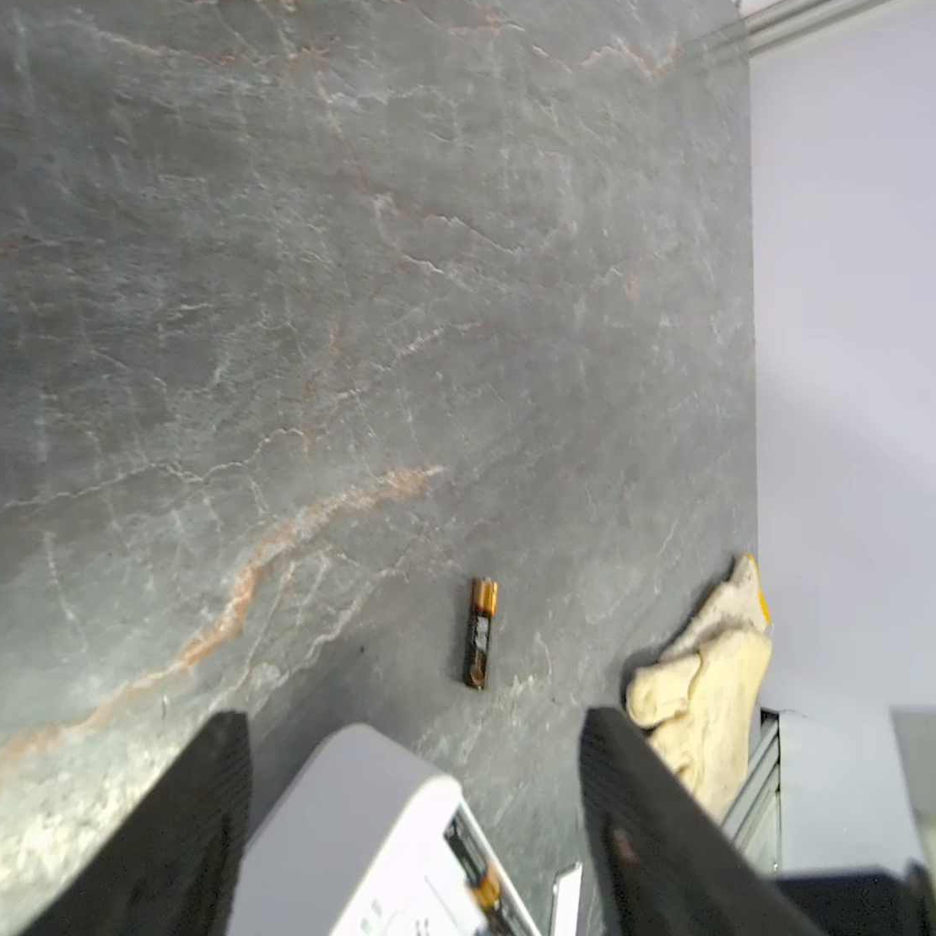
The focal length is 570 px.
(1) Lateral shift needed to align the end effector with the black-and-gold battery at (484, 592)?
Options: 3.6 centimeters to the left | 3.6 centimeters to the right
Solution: 3.6 centimeters to the right
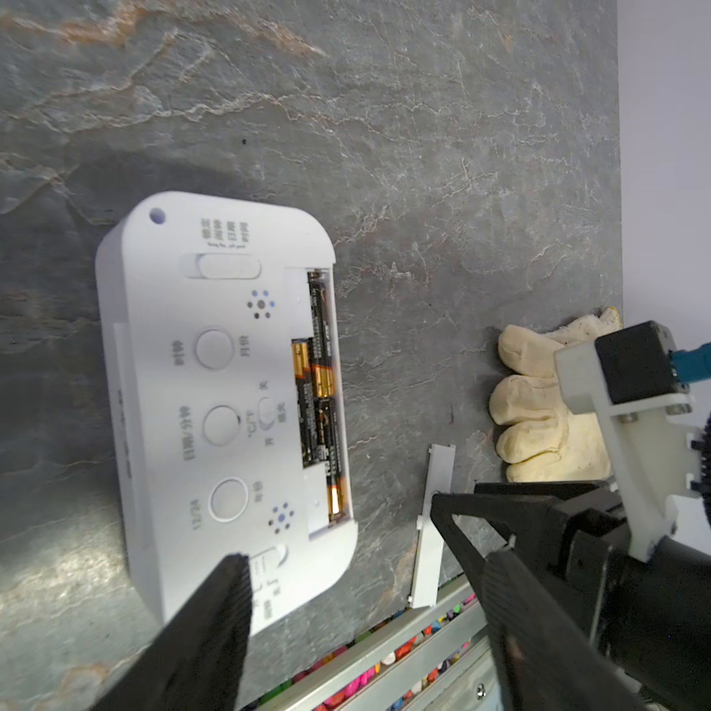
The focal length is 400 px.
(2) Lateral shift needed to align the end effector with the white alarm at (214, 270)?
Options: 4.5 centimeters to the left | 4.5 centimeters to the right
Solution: 4.5 centimeters to the left
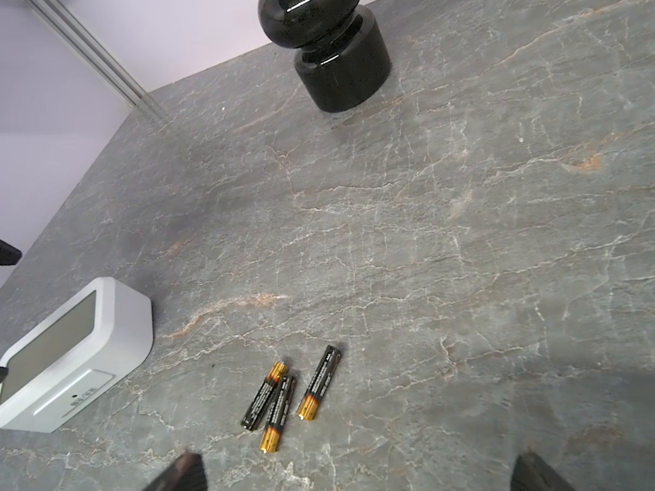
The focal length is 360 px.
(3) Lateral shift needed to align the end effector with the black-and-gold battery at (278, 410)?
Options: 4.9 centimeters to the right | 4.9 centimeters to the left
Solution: 4.9 centimeters to the left
